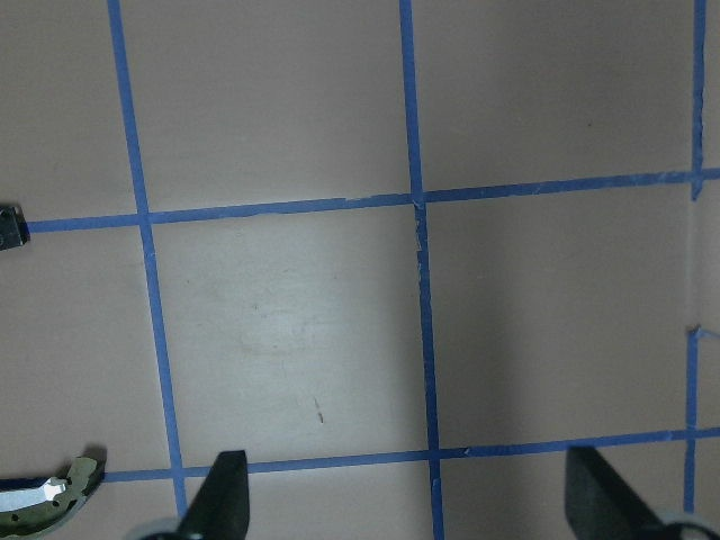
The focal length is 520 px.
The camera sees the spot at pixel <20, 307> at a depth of 46.5 cm.
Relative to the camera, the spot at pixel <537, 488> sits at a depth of 49.6 cm.
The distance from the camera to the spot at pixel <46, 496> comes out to 46.5 cm.
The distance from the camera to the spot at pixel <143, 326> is 46.9 cm.
